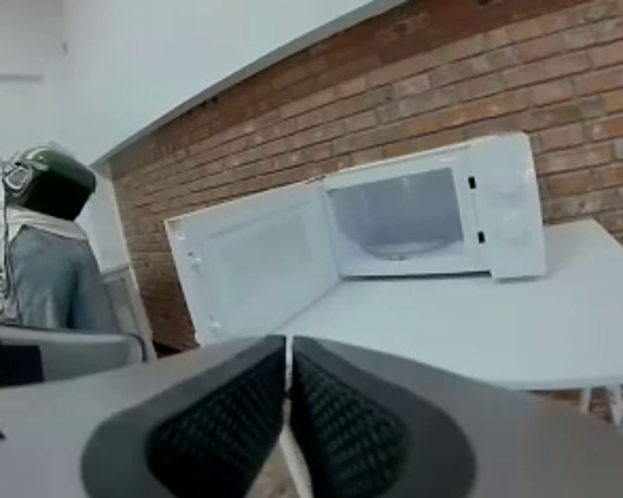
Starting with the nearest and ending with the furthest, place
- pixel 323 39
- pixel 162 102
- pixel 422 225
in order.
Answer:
pixel 422 225
pixel 323 39
pixel 162 102

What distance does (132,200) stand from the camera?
1.947 metres

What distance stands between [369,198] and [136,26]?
148.7 centimetres

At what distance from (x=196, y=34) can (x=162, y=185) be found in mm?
911

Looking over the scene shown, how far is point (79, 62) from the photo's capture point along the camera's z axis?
1680mm

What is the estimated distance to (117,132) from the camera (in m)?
1.550

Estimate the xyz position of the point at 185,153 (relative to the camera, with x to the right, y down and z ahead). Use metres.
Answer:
(-0.635, -0.464, 1.479)

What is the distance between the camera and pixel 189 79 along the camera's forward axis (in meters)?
1.114

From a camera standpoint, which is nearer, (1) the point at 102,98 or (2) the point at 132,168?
(1) the point at 102,98

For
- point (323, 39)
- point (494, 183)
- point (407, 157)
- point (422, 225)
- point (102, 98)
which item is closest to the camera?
point (494, 183)

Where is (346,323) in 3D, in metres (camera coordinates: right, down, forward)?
(0.062, 0.132, 0.576)

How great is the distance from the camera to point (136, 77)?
51.93 inches

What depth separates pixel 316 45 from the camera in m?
0.935

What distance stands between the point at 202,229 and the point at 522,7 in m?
0.925

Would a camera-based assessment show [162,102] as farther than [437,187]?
Yes

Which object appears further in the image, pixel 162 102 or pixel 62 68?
pixel 62 68

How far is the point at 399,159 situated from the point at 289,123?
62.5 cm

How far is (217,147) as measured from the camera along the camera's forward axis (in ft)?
4.395

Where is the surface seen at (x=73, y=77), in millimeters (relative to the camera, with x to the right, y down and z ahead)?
(-1800, -1213, 1791)

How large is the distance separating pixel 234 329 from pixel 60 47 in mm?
2724

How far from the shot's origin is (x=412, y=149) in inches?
35.06

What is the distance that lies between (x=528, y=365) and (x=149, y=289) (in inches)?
88.38

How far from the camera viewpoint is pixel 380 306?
2.000 feet
